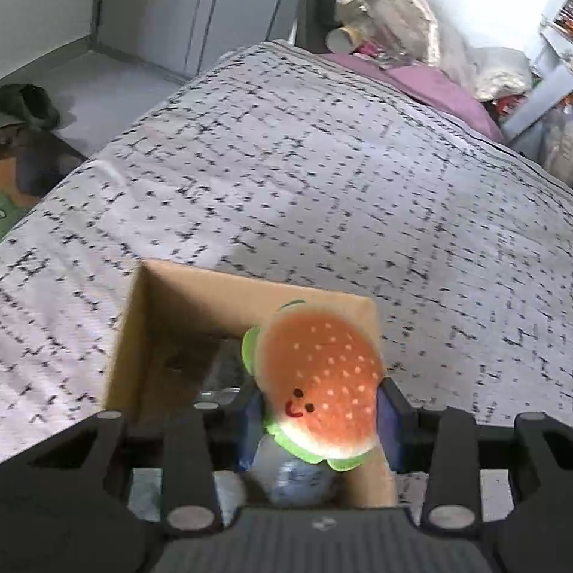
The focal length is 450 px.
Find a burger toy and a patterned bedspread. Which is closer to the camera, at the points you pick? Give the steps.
Burger toy: pixel (314, 366), depth ≈ 13.4 cm
Patterned bedspread: pixel (285, 167), depth ≈ 49.4 cm
Depths: 13.4 < 49.4
Answer: burger toy
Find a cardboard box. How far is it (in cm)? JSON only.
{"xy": [178, 310], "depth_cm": 28.7}
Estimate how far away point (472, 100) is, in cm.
78.9
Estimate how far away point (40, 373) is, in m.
0.270
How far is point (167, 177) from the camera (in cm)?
41.9
